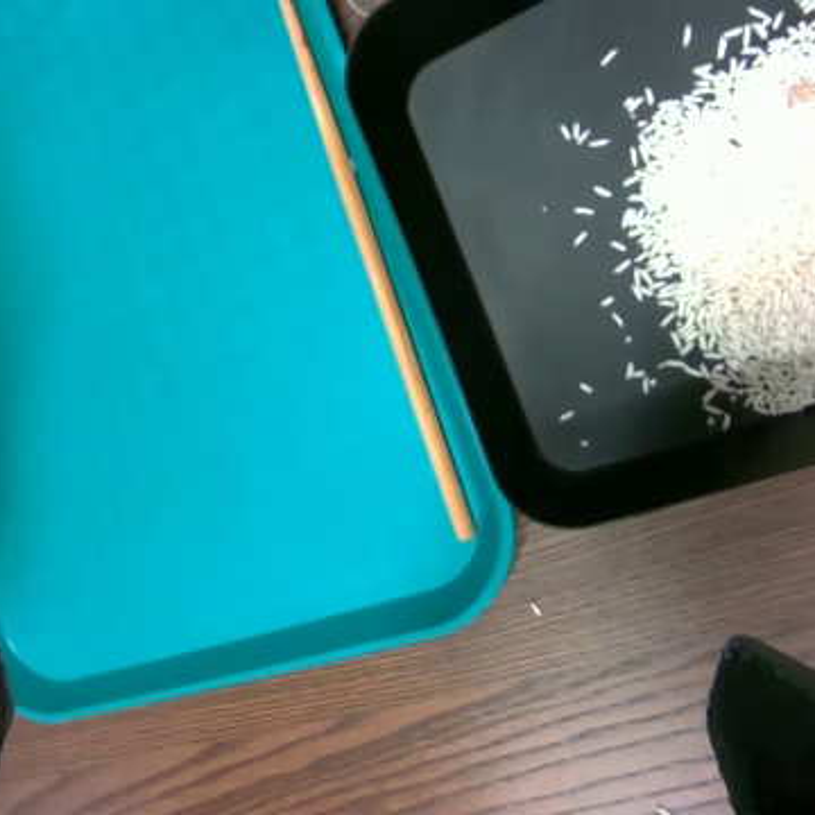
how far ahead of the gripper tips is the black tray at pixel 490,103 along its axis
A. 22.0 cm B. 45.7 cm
A
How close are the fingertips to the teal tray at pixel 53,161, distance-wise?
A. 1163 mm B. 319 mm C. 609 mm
B
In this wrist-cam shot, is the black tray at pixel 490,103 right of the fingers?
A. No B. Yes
B
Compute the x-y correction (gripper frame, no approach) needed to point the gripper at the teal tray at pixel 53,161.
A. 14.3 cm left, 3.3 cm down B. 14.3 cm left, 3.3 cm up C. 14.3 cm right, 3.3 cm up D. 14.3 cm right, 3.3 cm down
B
